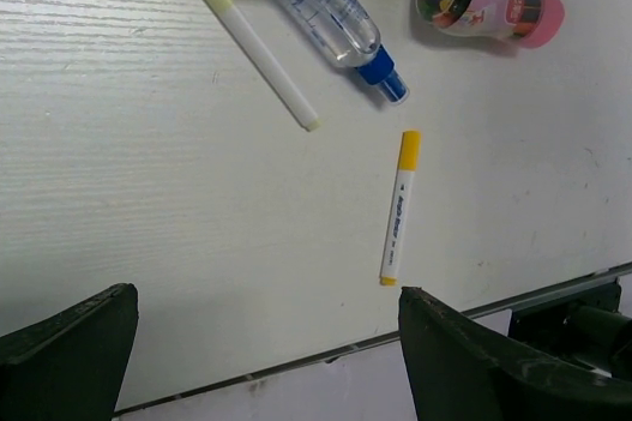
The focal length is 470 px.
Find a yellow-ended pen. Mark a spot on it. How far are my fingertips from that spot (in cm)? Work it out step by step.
Where the fingertips would meet: pixel (265, 296), depth ≈ 14.9 cm
Yellow-ended pen: pixel (413, 137), depth ≈ 36.1 cm
Forward = object depth - fingertip depth = 36.1 - 14.9 = 21.2 cm
Right of the fingertips ≈ 10.6 cm
Down from the fingertips ≈ -9.8 cm
Straight-line distance = √(forward² + right² + down²) = √(21.2² + 10.6² + (-9.8)²) = 25.6 cm
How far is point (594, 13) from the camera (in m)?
0.446
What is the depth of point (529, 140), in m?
0.439
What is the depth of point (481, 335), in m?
0.100
